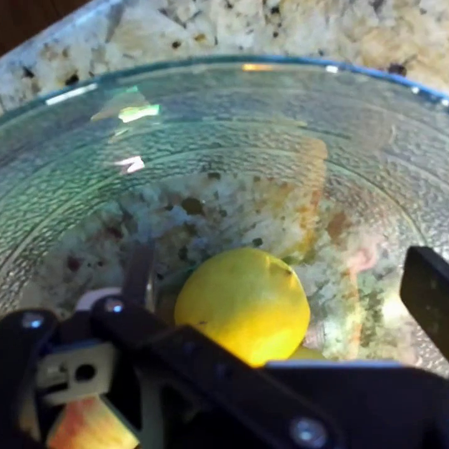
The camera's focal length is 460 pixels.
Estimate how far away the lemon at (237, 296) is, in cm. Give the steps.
True span ≈ 5.6 cm
Edge pixels: (193, 272), (304, 334)
Span in the image = sqrt((304 - 193)^2 + (334 - 272)^2) = 127 px
Depth = focal length * true span / span in the image = 460 * 5.6 / 127 = 20.3 cm
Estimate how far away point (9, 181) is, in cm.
15.4
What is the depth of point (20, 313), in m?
0.107
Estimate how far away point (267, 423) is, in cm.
7.1
